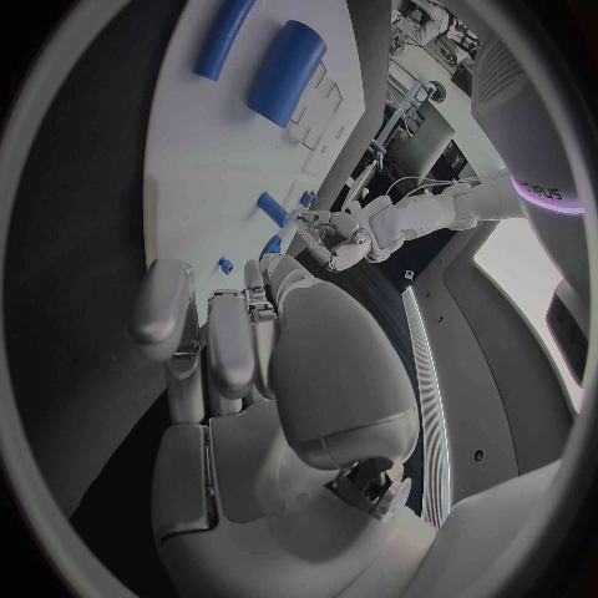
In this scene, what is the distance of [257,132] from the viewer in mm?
115

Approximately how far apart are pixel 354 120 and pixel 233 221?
12.25 inches

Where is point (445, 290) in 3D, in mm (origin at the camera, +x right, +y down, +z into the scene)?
(2321, -93, 1970)

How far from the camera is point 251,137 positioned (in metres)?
0.114

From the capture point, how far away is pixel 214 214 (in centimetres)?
13.4

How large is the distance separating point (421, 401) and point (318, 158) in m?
2.060

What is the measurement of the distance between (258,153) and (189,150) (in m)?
0.075

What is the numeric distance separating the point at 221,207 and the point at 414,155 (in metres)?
1.572

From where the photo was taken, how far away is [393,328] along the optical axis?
192.8 centimetres

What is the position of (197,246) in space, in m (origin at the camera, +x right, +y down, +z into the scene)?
(-0.088, -0.038, 0.133)

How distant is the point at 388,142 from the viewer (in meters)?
1.129

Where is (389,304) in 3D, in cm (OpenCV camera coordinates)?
(138.5, 7.4, 223.0)

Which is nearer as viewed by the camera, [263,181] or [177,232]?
[177,232]

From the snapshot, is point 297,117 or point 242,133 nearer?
point 242,133

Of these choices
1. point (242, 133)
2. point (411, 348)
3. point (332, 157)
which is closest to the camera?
point (242, 133)

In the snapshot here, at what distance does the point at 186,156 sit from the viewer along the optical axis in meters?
0.077

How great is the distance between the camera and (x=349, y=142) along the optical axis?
35.0 centimetres

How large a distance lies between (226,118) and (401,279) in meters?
3.736

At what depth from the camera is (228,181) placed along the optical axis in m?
0.124

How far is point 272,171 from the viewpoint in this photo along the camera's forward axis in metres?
0.173

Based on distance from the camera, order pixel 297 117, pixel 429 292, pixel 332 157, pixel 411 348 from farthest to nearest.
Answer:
pixel 429 292 > pixel 411 348 > pixel 332 157 > pixel 297 117

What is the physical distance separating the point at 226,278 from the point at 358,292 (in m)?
1.791

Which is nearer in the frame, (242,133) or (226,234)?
(242,133)
